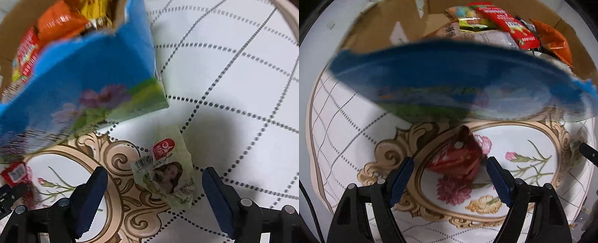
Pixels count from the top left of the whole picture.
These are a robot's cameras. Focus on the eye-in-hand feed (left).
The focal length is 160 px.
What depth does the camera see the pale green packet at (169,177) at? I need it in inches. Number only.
5.1

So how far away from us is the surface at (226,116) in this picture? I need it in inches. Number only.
5.3

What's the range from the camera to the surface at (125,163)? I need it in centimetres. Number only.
16.8

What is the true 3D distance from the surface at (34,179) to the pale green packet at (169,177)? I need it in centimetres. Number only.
22.7

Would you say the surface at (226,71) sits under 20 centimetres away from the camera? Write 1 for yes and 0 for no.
1

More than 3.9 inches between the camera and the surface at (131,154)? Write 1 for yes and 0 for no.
1

